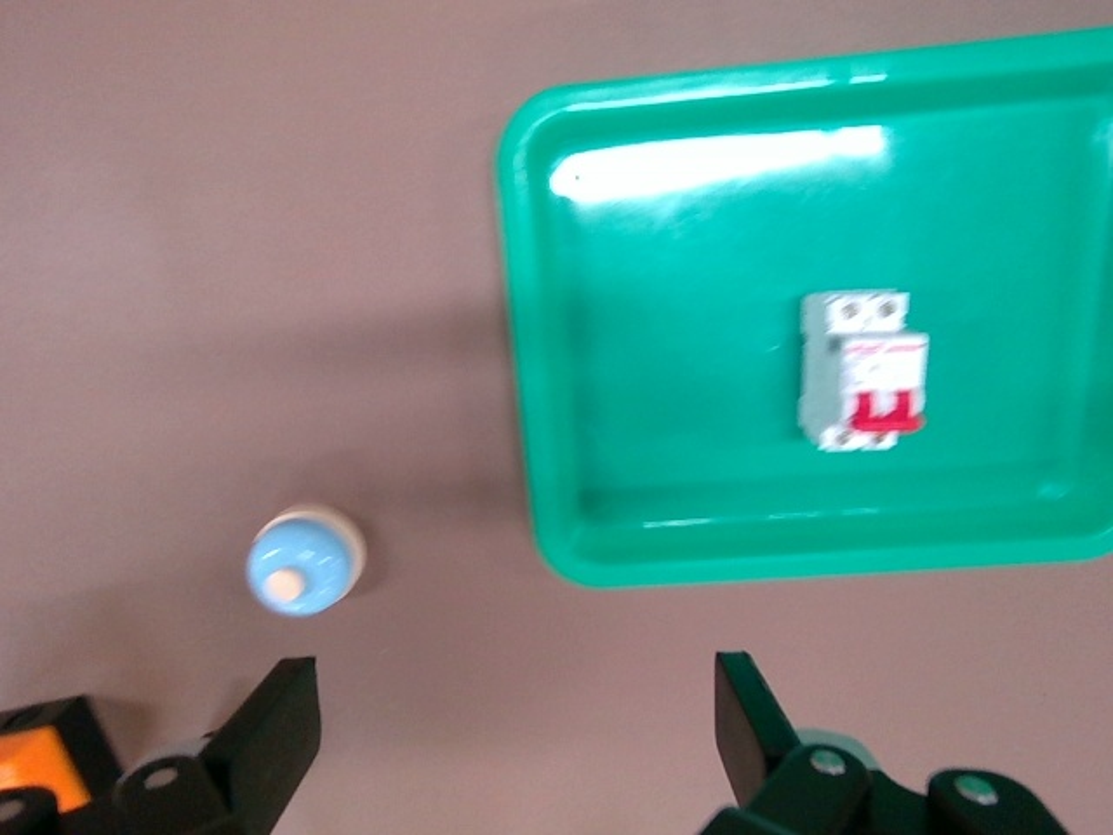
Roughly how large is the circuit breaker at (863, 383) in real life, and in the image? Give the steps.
Physical size ≈ 7.8 cm
Opposite edges: (863, 291), (863, 449)
Size in pixels = 449 - 291 = 158 px
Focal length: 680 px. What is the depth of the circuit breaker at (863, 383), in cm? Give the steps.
Distance from the camera = focal length * physical size / size in pixels = 680 * 7.8 / 158 = 33.6 cm
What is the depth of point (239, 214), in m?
0.365
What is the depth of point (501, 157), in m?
0.324
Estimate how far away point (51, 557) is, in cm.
42.8
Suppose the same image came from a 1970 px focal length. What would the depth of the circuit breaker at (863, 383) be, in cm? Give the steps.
Distance from the camera = focal length * physical size / size in pixels = 1970 * 7.8 / 158 = 97.3 cm
